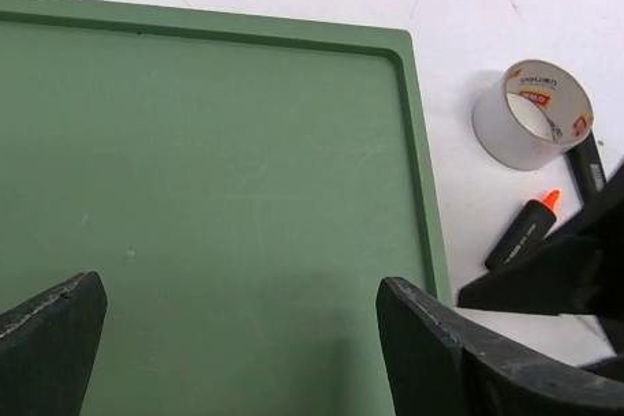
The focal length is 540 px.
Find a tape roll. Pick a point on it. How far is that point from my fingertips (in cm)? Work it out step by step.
Where the fingertips would meet: at (237, 287), depth ≈ 14.9 cm
Tape roll: at (533, 116), depth ≈ 48.9 cm
Ahead = object depth − fingertip depth = 48.9 − 14.9 = 34.0 cm
Right of the fingertips ≈ 25.9 cm
Down from the fingertips ≈ -11.8 cm
Straight-line distance = √(ahead² + right² + down²) = √(34.0² + 25.9² + (-11.8)²) = 44.3 cm
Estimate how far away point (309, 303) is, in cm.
16.5
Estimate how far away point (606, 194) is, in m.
0.27
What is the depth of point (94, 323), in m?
0.15
